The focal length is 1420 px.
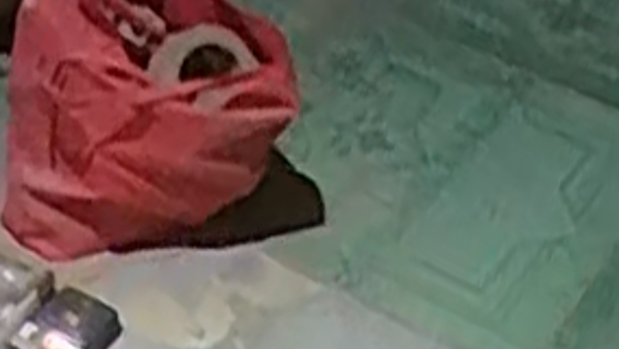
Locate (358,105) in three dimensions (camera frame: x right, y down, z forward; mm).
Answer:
(53, -74, 1536)

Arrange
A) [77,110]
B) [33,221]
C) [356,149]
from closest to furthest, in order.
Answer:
[77,110] < [33,221] < [356,149]

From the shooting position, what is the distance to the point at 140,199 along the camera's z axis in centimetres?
129.5

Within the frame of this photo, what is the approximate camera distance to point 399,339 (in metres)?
1.278

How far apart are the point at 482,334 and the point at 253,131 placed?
0.278 metres

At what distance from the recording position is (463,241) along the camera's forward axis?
4.389ft

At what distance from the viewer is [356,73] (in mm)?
1554

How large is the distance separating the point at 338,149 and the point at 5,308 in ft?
1.323

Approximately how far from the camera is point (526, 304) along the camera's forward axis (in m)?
1.303

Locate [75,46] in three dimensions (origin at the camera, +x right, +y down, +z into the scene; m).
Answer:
(-0.201, -0.109, 1.222)

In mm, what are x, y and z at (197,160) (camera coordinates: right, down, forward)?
(-99, -13, 1262)

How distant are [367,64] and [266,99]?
14.04 inches

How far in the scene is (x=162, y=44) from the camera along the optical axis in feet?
4.147

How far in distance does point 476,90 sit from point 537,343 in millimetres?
355

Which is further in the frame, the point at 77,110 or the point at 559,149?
the point at 559,149

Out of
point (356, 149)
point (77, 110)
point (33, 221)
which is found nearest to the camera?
point (77, 110)

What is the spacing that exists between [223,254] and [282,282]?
0.203 feet

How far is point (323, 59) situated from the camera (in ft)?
5.217

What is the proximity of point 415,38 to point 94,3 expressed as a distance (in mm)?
453

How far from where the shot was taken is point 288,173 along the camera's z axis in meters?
1.452

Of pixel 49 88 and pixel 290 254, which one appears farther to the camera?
pixel 290 254

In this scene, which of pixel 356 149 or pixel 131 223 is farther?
pixel 356 149

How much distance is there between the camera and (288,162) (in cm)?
145.6
